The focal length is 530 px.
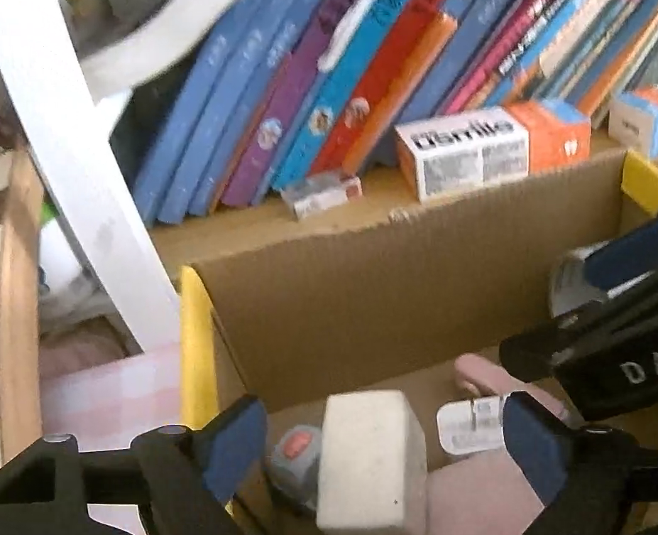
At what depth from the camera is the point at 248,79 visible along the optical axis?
1.184 ft

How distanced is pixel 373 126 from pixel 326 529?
29.9 centimetres

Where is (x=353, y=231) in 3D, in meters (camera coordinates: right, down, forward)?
(0.011, -0.016, 0.246)

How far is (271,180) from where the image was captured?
407 millimetres

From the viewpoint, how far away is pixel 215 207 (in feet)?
1.344

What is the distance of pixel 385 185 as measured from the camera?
39.4 centimetres

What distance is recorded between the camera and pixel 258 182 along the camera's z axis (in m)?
0.402

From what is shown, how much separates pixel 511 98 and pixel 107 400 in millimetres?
382

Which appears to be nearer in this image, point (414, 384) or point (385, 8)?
point (414, 384)

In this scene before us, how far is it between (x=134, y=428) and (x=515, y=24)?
1.294ft

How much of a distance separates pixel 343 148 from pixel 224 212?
0.348 feet

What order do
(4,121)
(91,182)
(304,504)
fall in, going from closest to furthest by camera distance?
(304,504) < (91,182) < (4,121)

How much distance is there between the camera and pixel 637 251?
164 millimetres

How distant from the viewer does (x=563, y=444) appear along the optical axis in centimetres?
8.9

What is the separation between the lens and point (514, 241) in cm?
26.5

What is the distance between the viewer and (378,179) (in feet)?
1.317

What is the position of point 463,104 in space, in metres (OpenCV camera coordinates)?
(0.103, -0.129, 0.393)

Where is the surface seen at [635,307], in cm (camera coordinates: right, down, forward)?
(7.3, 0.9, 11.1)

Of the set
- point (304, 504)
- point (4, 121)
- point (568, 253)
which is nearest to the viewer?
point (304, 504)

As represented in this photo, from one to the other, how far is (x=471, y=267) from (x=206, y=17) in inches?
8.37

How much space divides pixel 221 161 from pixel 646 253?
309mm

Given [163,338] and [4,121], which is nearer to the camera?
[163,338]
